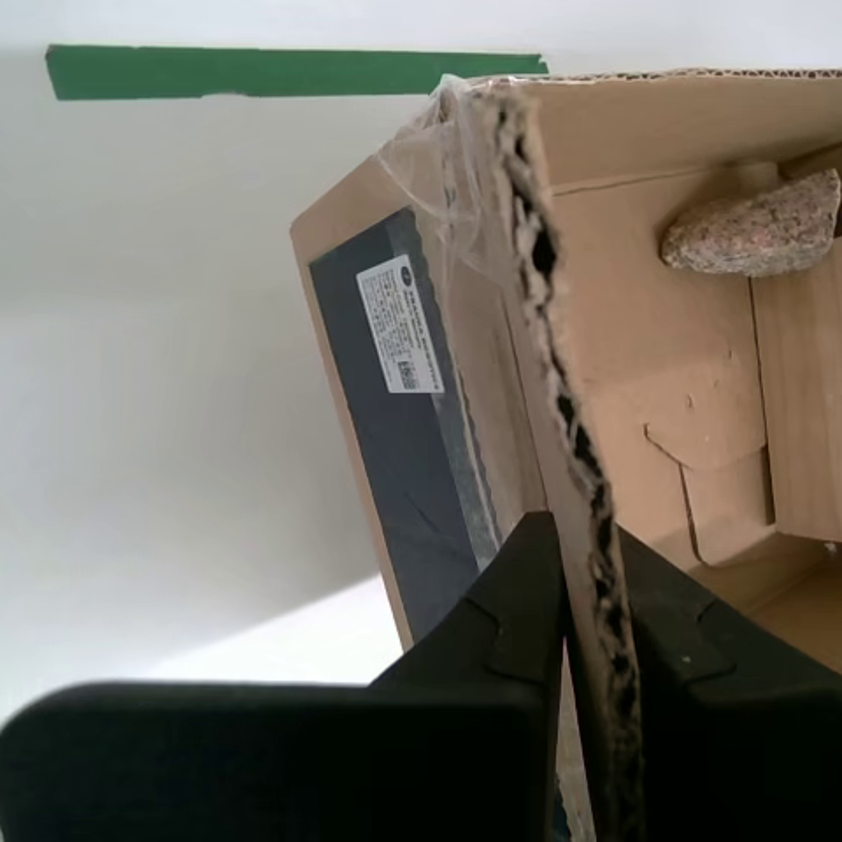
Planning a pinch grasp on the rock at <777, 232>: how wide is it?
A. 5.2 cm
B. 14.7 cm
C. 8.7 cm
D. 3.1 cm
D
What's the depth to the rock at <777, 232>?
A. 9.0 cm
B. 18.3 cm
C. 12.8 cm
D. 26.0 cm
D
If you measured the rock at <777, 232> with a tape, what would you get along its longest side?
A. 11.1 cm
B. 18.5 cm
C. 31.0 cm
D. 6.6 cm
D
